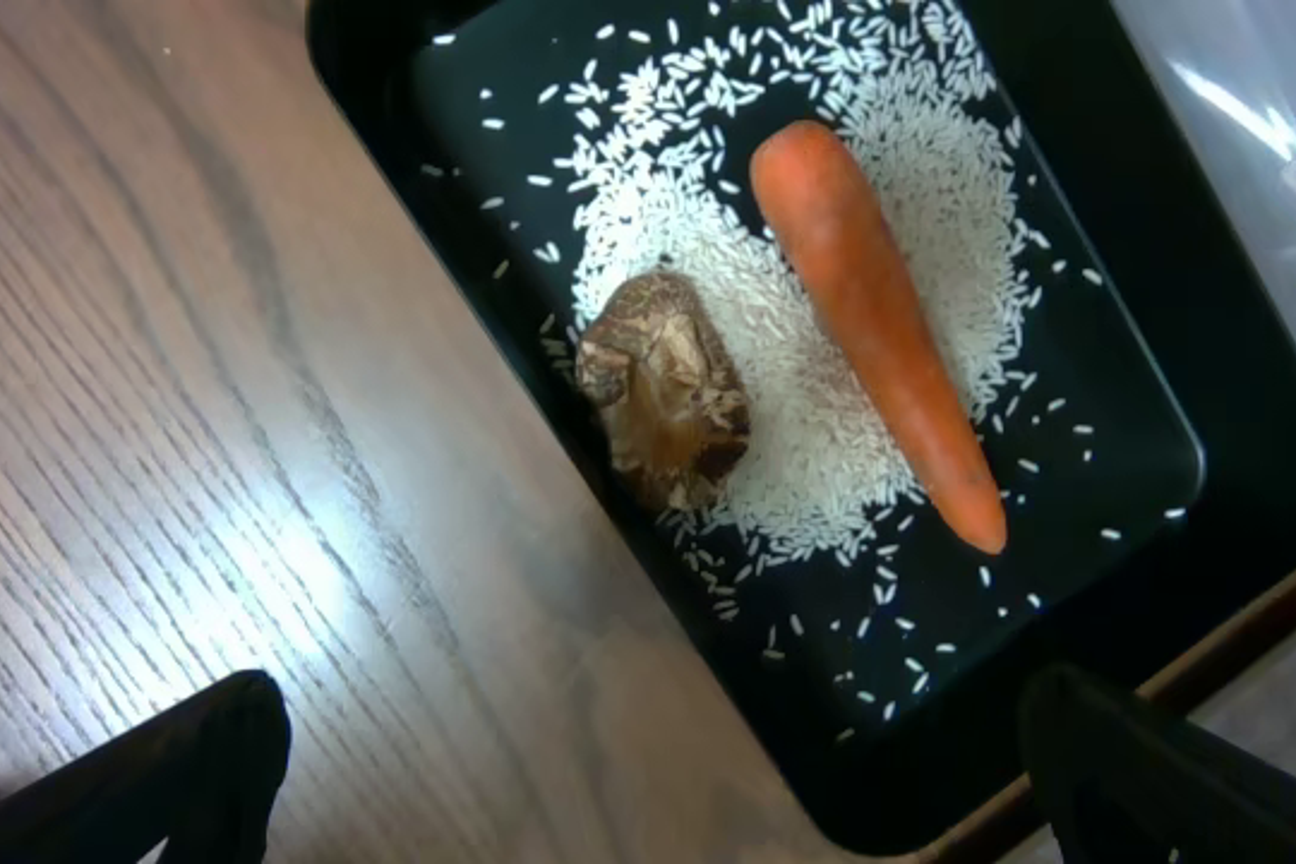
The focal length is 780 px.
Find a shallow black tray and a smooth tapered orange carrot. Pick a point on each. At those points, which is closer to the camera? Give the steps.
Shallow black tray: at (1203, 404), depth ≈ 24.9 cm
Smooth tapered orange carrot: at (819, 202), depth ≈ 21.0 cm
Comparison: 21.0 < 24.9
Answer: smooth tapered orange carrot
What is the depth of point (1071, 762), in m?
0.086
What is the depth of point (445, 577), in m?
0.230
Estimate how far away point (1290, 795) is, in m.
0.062
